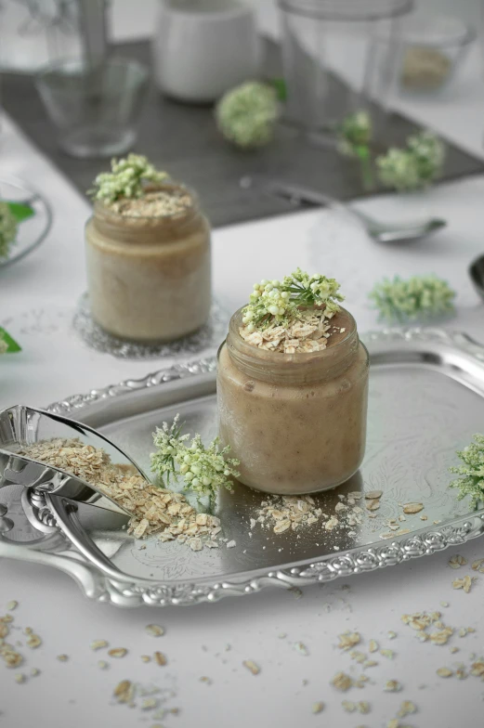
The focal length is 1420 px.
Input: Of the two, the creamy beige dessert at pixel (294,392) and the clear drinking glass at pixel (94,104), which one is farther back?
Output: The clear drinking glass.
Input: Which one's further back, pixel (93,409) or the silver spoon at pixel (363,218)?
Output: The silver spoon at pixel (363,218).
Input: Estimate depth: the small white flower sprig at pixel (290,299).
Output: 0.586 m.
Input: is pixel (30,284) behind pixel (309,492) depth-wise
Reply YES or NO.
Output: YES.
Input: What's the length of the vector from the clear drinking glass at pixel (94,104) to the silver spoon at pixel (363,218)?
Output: 0.203 m.
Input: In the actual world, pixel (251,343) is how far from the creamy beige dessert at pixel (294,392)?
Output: 0.026 m.
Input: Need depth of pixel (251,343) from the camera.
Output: 0.573 m.
